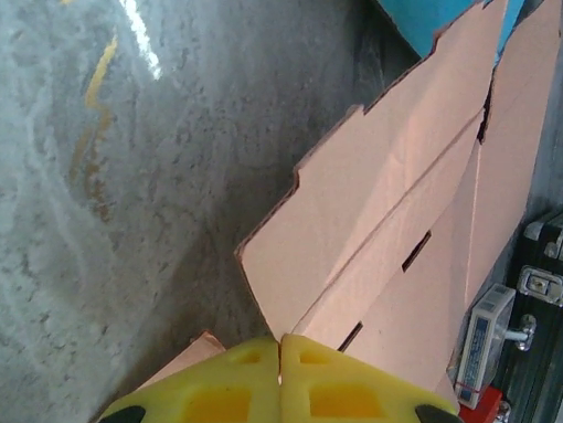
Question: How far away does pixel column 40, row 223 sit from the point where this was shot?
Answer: 74 mm.

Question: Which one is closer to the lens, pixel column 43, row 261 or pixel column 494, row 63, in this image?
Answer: Pixel column 43, row 261.

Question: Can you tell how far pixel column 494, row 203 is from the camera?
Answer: 249 mm.

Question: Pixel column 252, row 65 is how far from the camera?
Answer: 102 mm.

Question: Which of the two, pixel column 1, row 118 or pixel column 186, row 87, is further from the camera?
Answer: Pixel column 186, row 87.

